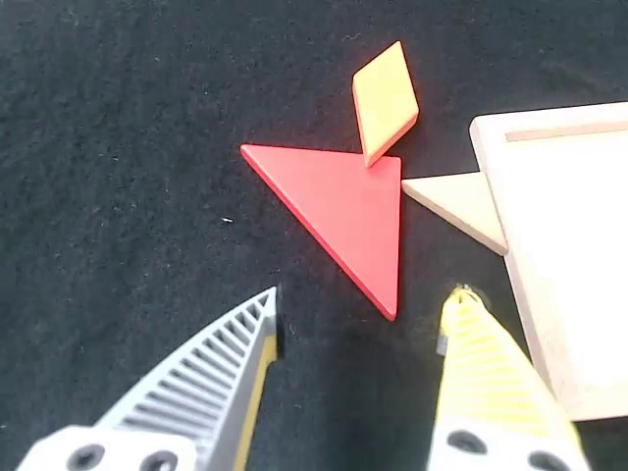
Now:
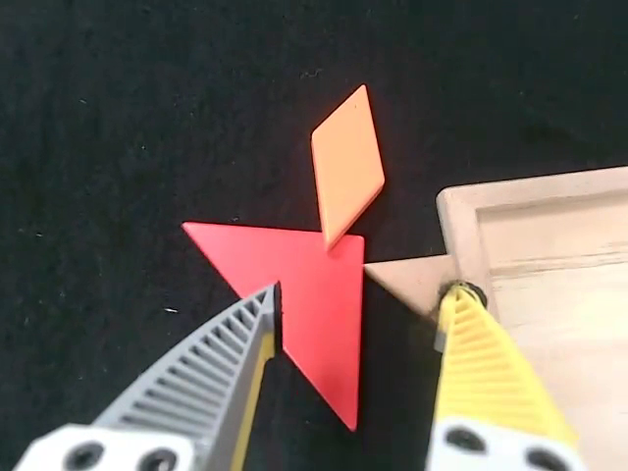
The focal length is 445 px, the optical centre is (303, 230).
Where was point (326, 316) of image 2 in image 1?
[367, 224]
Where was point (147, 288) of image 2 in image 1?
[207, 201]
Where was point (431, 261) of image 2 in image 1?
[463, 178]
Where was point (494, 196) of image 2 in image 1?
[521, 125]
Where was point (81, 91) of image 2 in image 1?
[156, 52]
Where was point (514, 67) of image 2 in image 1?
[535, 26]
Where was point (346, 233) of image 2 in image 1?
[384, 154]
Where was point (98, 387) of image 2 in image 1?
[162, 279]
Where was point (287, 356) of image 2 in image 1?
[332, 258]
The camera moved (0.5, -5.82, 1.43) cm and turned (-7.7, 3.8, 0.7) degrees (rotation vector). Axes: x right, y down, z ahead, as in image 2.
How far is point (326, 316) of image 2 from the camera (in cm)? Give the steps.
Match in image 1: (367, 224)
Lens distortion: small
With the camera's turn undone = (367, 224) rotated by (7.7, -3.8, -0.7) degrees = (337, 163)
Disparity in y = 163 - 316 = -153 px
Pixels from centre = 163 - 230 = -67 px
Depth = (focal length * move down - pixels from centre * move ahead) / disparity = (445 * (-5.82) - (-67) * 1.43) / (-153) = (-2589.9 - (-95.81)) / (-153) = -2494.09 / (-153) = 16.3 cm
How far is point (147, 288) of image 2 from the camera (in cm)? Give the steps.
Match in image 1: (207, 201)
Lens distortion: small
With the camera's turn undone = (207, 201) rotated by (7.7, -3.8, -0.7) degrees = (173, 140)
Disparity in y = 140 - 288 = -148 px
Pixels from centre = 140 - 230 = -90 px
Depth = (focal length * move down - pixels from centre * move ahead) / disparity = (445 * (-5.82) - (-90) * 1.43) / (-148) = (-2589.9 - (-128.7)) / (-148) = -2461.2 / (-148) = 16.6 cm
